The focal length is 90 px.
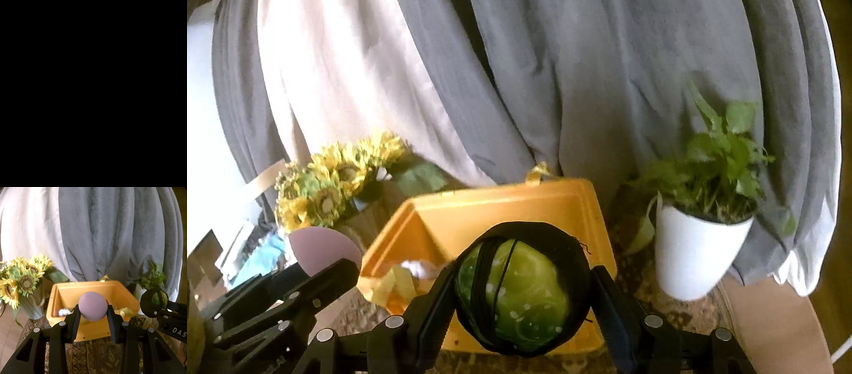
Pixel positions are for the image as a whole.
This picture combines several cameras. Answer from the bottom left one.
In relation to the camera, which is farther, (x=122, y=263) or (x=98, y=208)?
(x=122, y=263)

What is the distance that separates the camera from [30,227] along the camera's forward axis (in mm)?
278

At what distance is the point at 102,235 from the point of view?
352mm

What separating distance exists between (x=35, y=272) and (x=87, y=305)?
264mm

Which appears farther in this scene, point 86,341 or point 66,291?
point 66,291

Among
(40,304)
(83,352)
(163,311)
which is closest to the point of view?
(163,311)

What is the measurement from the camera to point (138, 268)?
46.7 centimetres

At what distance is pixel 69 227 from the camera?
33.0 centimetres

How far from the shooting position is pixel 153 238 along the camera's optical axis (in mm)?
328

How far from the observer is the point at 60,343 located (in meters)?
0.048

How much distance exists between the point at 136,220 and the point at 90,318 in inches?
20.02

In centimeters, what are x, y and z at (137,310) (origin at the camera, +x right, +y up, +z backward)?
(14.5, -9.8, -25.3)

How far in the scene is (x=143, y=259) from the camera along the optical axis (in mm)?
410

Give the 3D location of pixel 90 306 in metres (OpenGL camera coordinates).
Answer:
(-0.003, -0.030, -0.101)

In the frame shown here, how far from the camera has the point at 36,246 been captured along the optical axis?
33.2 centimetres

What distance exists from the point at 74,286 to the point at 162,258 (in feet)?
1.540

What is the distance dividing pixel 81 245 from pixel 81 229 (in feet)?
0.231
